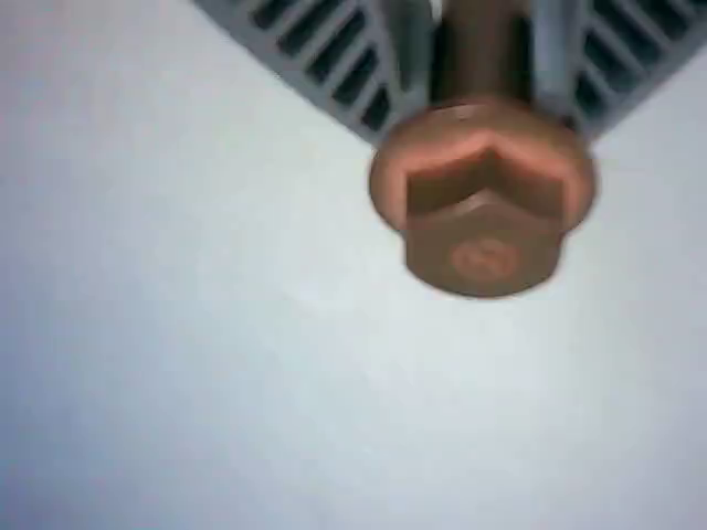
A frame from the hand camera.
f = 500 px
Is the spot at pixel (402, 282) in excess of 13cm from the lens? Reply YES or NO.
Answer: YES
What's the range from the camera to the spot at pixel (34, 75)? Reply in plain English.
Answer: Approximately 17.3cm.
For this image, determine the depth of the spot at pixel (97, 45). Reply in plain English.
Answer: About 16.7cm.
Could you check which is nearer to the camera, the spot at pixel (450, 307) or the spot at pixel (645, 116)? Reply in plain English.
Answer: The spot at pixel (645, 116) is nearer.
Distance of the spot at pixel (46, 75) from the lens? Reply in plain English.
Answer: It's about 17.3cm away.
